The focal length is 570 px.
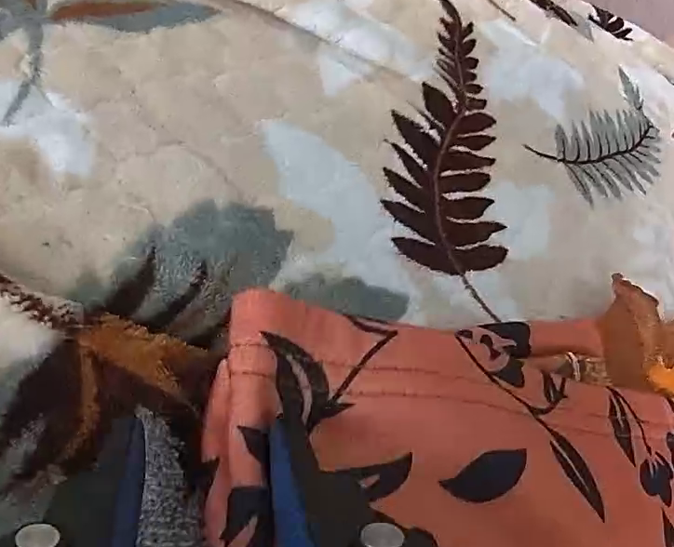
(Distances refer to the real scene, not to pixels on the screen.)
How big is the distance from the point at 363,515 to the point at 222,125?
15.4cm

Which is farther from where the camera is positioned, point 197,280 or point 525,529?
point 197,280

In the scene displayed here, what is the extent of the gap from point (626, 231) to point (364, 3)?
20.0 centimetres

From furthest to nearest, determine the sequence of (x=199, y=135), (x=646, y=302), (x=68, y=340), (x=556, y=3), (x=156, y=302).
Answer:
(x=556, y=3) → (x=646, y=302) → (x=199, y=135) → (x=156, y=302) → (x=68, y=340)

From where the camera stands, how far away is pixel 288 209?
0.20 meters

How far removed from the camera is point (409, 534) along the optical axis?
0.08 metres

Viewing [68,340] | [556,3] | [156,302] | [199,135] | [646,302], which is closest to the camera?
[68,340]

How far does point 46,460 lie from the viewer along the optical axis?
11.4cm

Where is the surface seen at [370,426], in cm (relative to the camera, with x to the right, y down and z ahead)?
(0.9, 3.5, 13.0)

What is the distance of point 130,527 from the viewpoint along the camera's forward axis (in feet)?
0.28

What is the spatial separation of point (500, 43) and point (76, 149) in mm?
289

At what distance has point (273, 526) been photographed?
0.11 metres

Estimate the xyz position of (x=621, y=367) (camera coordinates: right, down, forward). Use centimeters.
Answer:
(12.2, 3.8, 21.8)

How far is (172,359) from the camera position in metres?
0.14

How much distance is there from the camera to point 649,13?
503mm

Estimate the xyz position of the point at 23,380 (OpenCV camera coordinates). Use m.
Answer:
(-0.073, 0.026, 0.119)

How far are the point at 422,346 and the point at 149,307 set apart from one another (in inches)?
2.93

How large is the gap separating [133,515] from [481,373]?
101 millimetres

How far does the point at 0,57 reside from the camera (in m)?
0.17

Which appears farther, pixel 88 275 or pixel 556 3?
pixel 556 3

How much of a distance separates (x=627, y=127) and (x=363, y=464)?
0.38m

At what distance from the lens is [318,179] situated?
0.21 metres
